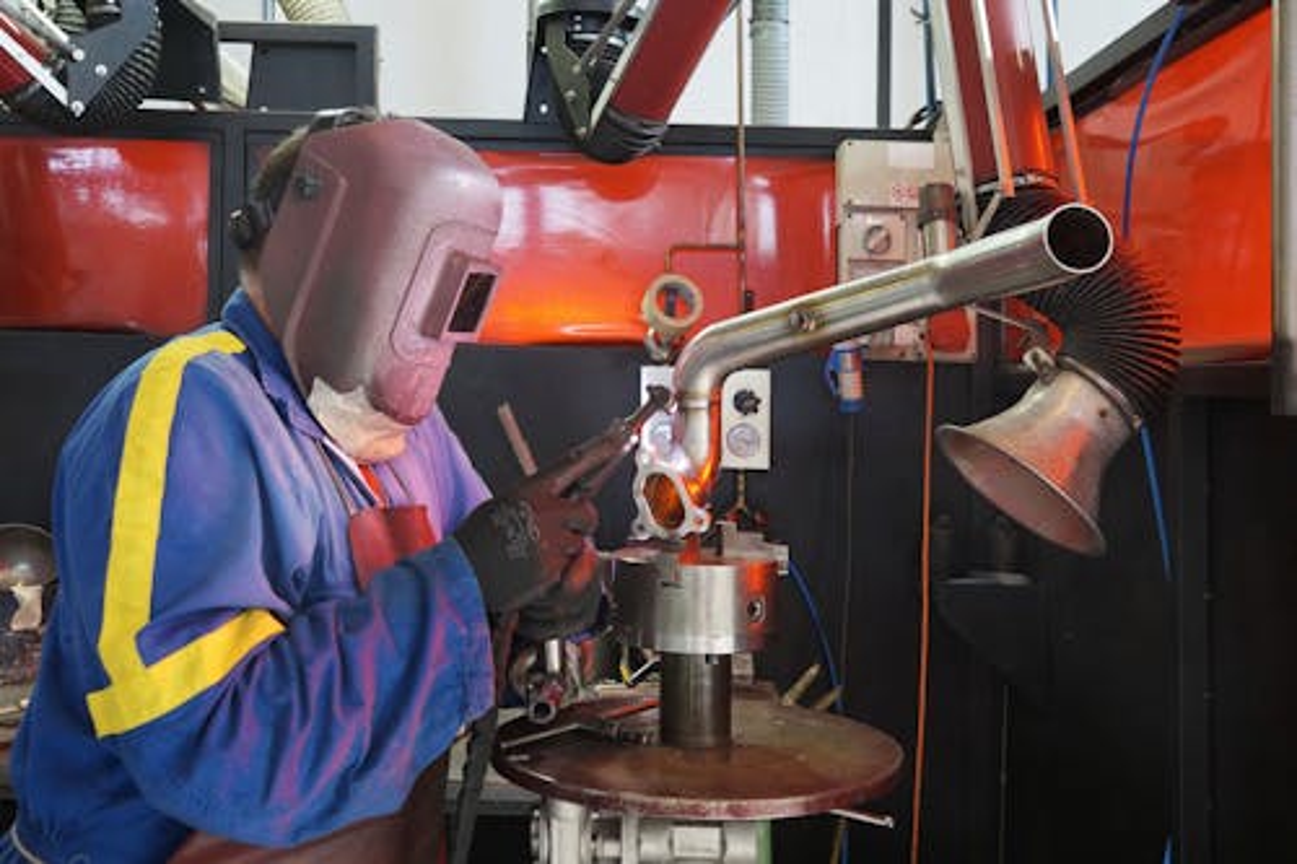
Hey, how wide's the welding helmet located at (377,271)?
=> approx. 24 centimetres
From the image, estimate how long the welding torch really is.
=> approx. 37 centimetres
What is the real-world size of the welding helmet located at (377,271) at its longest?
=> approx. 35 centimetres
